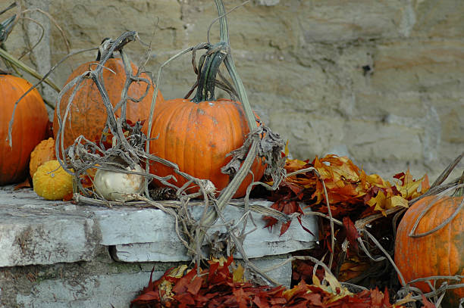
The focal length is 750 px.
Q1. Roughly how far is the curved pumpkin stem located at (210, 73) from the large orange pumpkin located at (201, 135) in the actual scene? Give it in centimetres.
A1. 14.9 cm.

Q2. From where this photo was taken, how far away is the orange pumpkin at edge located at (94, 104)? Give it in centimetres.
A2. 177.0 cm.

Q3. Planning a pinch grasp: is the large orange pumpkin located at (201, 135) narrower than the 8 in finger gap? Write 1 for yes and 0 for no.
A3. 0

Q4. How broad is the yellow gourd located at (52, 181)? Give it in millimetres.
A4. 89 mm.

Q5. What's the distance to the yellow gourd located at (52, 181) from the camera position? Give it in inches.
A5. 65.1 in.

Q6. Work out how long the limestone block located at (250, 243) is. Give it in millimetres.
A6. 430 mm.

